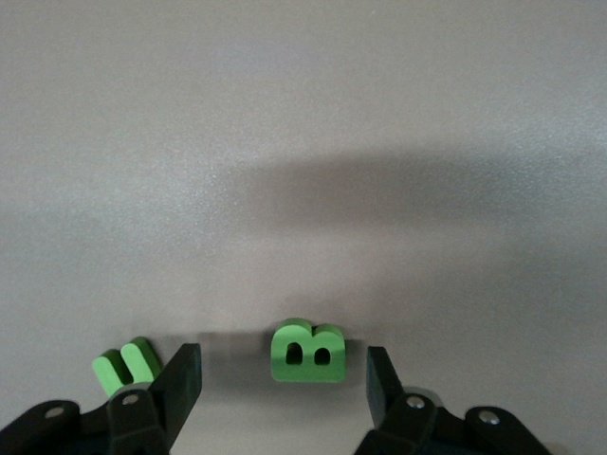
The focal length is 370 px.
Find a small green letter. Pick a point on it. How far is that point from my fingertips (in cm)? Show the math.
Where the fingertips would meet: at (283, 370), depth ~ 16.4 cm
Small green letter: at (306, 354), depth ~ 15.4 cm
Forward = object depth - fingertip depth = 15.4 - 16.4 = -1.0 cm
Right of the fingertips ~ 1.0 cm
Down from the fingertips ~ -1.1 cm
Straight-line distance = sqrt(forward**2 + right**2 + down**2) = sqrt((-1.0)**2 + 1.0**2 + (-1.1)**2) = 1.8 cm
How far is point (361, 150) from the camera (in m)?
0.151
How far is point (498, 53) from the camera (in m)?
0.145
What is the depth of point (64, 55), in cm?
15.0
